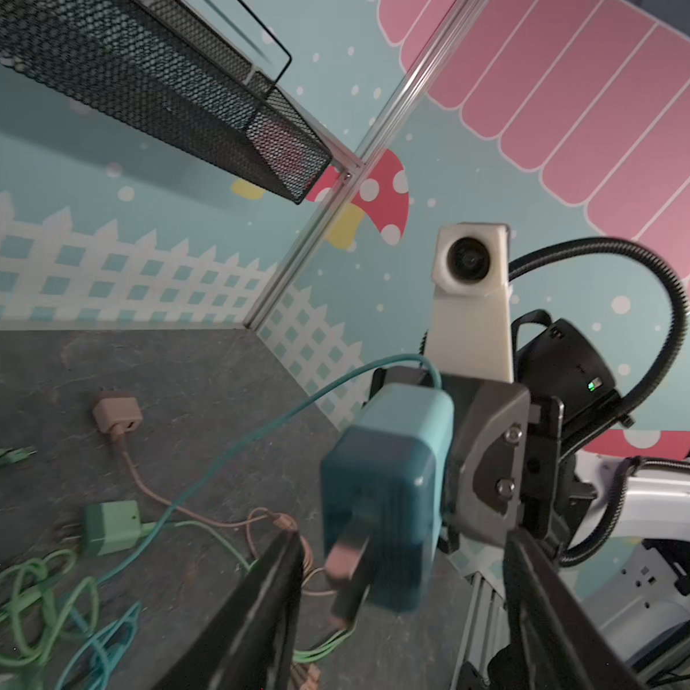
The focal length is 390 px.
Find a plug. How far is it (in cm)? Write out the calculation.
Position in the image: (118, 415)
Endpoints: (109, 391), (124, 432)
Apparent size = sqrt((124 - 109)^2 + (432 - 391)^2) = 44 px
Physical size: about 5.4 cm
Depth = focal length * physical size / apparent size = 390 * 5.4 / 44 = 47.9 cm
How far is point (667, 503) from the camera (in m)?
0.336
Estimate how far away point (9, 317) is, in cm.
52.7
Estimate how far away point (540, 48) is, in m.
0.736
